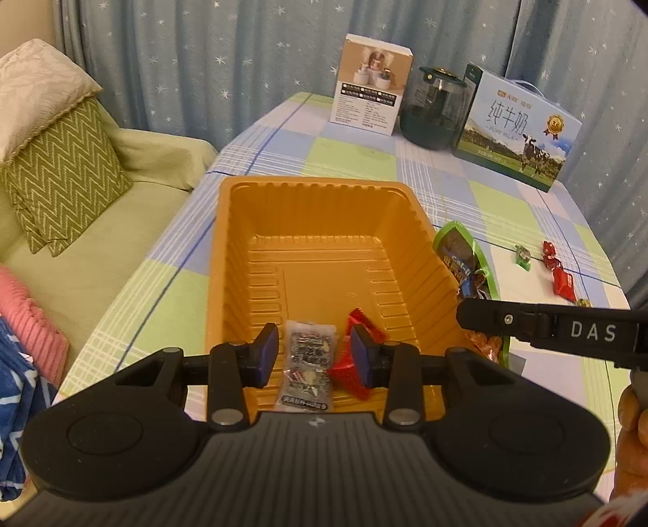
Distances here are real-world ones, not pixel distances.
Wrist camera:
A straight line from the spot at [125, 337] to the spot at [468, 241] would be 11.6 inches long.
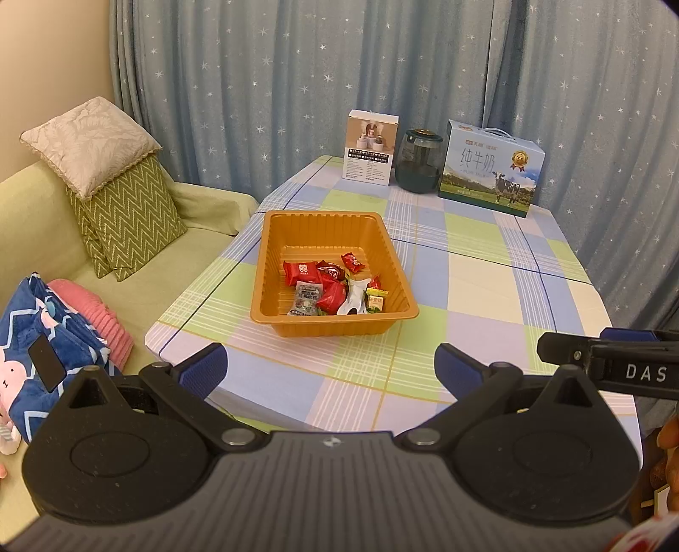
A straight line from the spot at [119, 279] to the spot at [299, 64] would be 38.7 inches long.
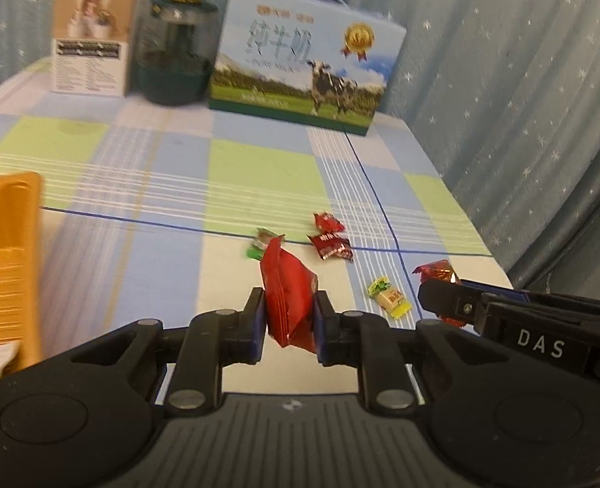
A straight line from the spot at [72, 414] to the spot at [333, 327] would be 3.0 inches long.
